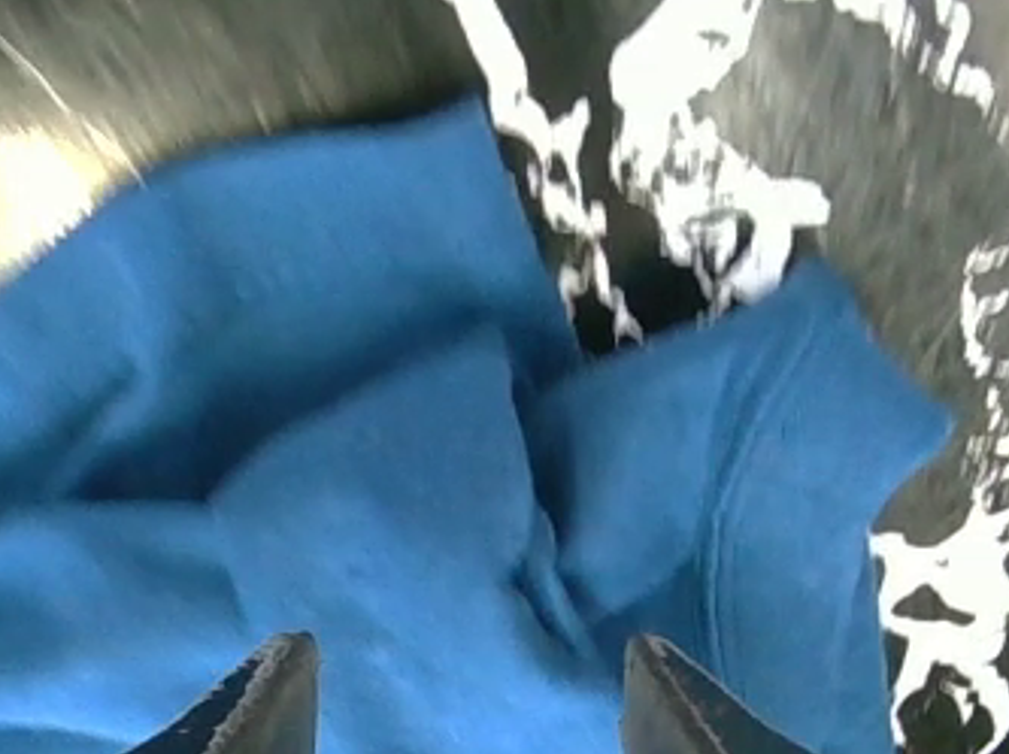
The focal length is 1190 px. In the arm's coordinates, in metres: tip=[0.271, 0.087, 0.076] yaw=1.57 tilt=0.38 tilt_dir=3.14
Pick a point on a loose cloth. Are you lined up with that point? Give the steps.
Loose cloth: at (407, 531)
Where the gripper would land: (466, 544)
Gap right in the image ≈ -0.009 m
Gap up in the image ≈ 0.002 m
Image right, in the arm's axes = (cos(yaw), sin(yaw)) = (cos(1.57), sin(1.57)) = (0.001, 1.000)
Image up, in the arm's axes = (-sin(yaw), cos(yaw)) = (-1.000, 0.001)
Move = gap right × image right + gap up × image up = -0.009 × (0.001, 1.000) + 0.002 × (-1.000, 0.001) = (-0.002, -0.009) m
Target = tip + move = (0.271, 0.087) + (-0.002, -0.009) = (0.269, 0.078) m
Length of the move = √((-0.002)² + (-0.009)²) = 0.009 m
Lined up (within 0.02 m)? 0.009 < 0.02, so yes
